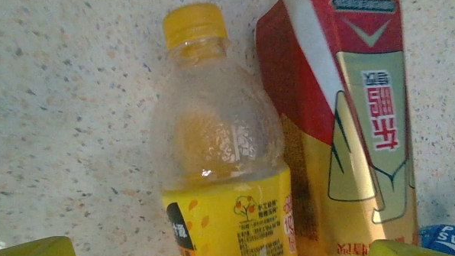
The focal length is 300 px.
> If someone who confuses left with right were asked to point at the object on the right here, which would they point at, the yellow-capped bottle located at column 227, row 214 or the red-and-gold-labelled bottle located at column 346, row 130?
The yellow-capped bottle
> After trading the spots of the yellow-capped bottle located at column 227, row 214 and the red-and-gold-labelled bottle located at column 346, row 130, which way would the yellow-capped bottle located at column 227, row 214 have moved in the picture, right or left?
Right
